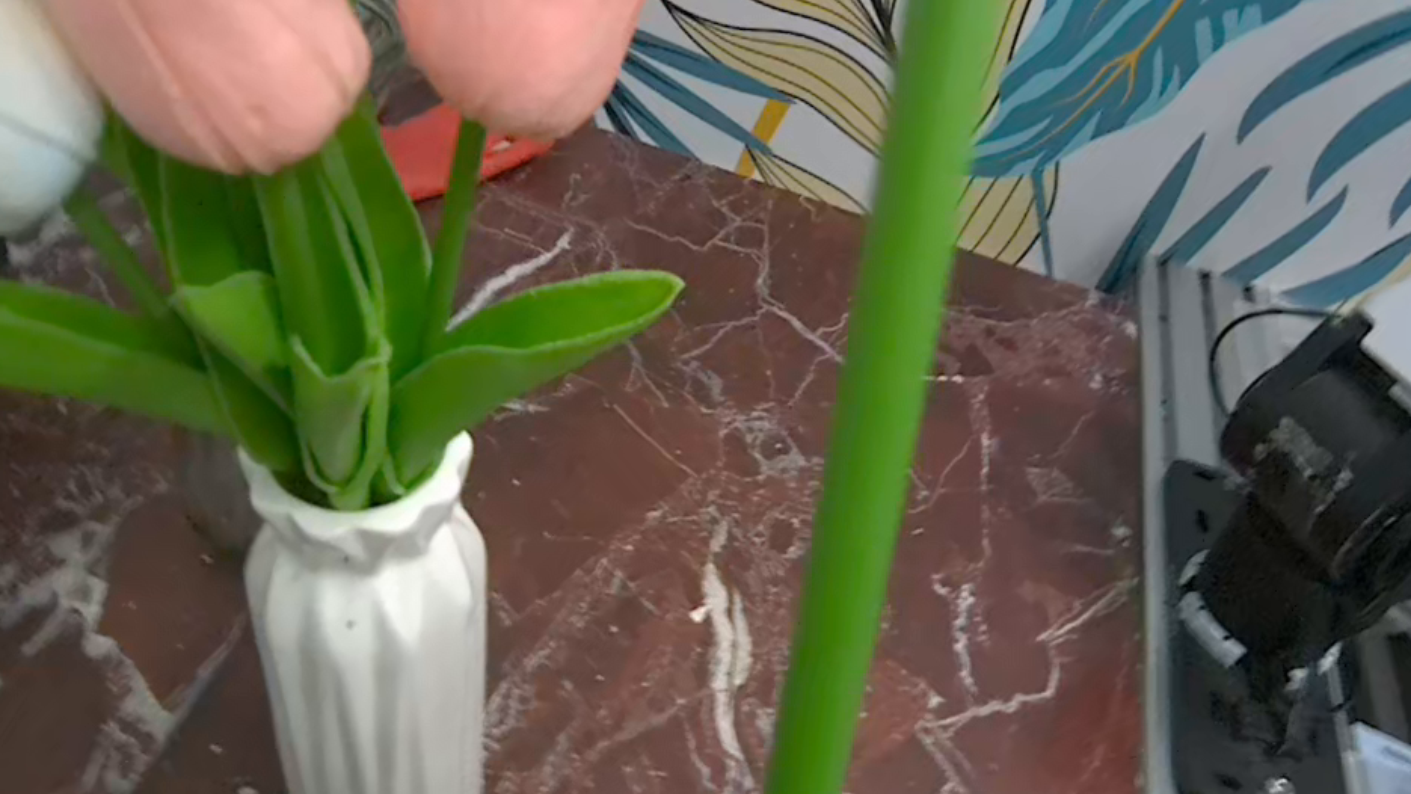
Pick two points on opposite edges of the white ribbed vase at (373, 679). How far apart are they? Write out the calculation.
True size: about 5.7 cm
Edge pixels: (268, 692), (487, 666)
Apparent size = sqrt((487 - 268)^2 + (692 - 666)^2) = 221 px
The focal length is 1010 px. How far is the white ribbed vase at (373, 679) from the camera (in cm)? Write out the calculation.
Depth = focal length * true size / apparent size = 1010 * 5.7 / 221 = 26.0 cm
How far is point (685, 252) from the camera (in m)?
0.650
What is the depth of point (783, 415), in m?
0.556
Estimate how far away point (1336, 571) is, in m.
0.397
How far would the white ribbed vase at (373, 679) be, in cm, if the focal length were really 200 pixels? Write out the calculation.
Depth = focal length * true size / apparent size = 200 * 5.7 / 221 = 5.2 cm
